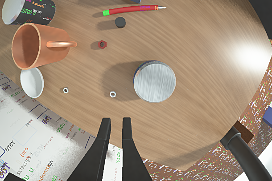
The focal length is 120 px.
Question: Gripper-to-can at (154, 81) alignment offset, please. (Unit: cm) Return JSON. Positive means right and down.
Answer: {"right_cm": 6.5, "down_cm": -2.4}

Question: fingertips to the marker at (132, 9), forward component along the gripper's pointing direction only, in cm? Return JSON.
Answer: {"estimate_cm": 12.4}

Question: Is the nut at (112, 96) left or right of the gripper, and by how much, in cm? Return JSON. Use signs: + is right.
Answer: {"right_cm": -1.7}

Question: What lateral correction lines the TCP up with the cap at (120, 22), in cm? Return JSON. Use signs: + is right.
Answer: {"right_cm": 0.1}

